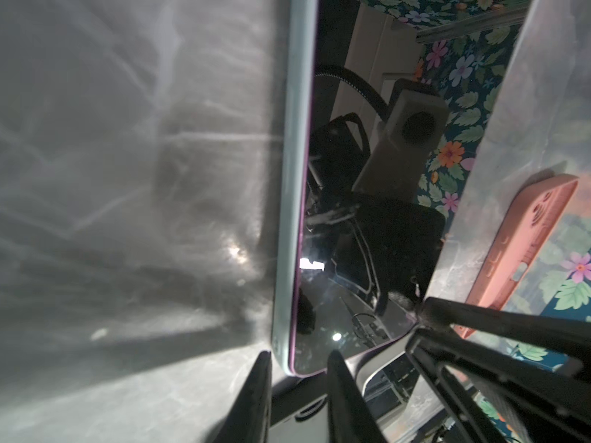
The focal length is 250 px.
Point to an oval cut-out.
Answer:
(306, 410)

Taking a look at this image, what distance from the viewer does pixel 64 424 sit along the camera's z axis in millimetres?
76

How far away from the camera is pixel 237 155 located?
6.5 centimetres

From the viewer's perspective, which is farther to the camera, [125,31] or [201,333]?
[201,333]

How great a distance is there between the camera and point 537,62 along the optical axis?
0.367 ft

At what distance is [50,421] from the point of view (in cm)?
7.3

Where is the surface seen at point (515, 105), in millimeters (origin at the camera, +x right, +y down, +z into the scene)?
(107, -53, 118)

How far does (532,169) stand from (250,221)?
0.196m

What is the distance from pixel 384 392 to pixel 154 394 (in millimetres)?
184

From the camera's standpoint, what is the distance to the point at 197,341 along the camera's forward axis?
8.7 cm

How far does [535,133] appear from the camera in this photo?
14.2 cm

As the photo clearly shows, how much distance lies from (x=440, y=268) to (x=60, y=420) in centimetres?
19.0

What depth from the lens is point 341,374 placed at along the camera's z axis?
76 mm

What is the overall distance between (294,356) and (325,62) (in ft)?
0.306

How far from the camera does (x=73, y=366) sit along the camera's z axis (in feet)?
0.227

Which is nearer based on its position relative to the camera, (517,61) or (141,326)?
(141,326)

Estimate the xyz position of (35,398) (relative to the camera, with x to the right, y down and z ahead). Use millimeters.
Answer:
(-71, 45, 68)

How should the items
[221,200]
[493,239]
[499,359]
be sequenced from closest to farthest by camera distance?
[221,200] < [499,359] < [493,239]
